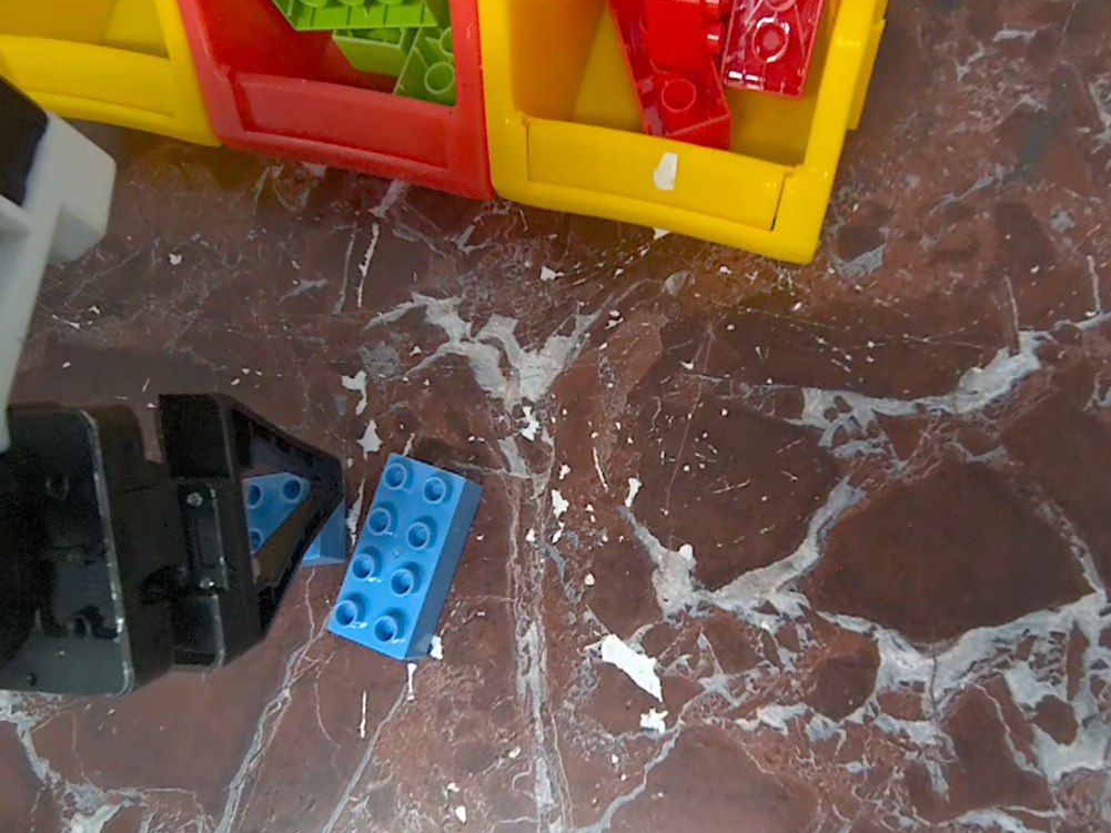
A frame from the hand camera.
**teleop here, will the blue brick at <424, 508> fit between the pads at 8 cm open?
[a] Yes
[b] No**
a

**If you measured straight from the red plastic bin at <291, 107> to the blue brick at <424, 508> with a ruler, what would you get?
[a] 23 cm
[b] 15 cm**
b

